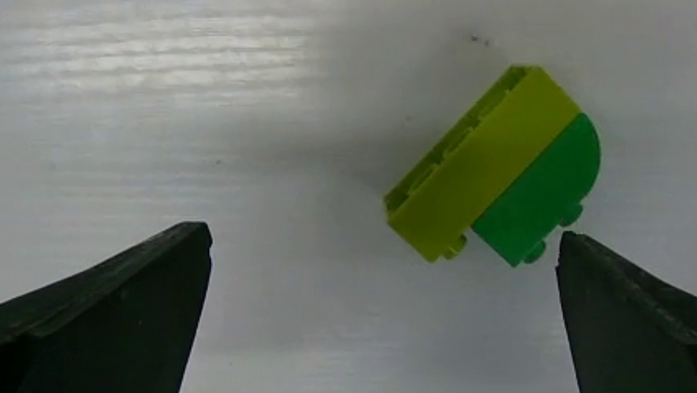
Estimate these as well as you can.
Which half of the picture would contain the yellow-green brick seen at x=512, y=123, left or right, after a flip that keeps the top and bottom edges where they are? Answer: Left
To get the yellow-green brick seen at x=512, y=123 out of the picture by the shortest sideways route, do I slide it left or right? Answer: Right
